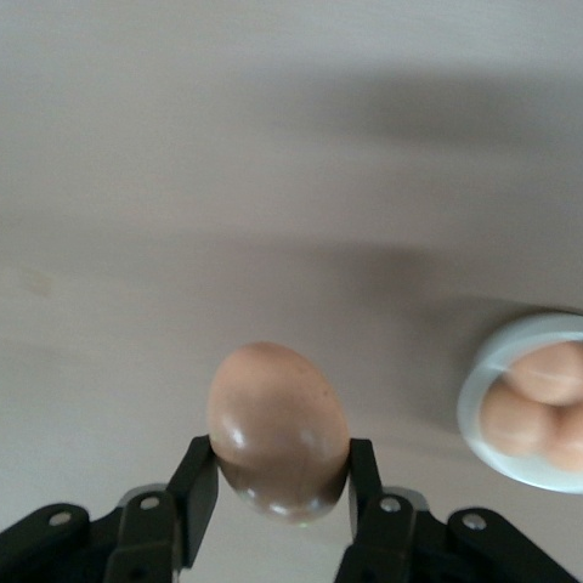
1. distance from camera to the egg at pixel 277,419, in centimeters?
14.3 cm
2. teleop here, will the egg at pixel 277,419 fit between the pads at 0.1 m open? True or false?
True
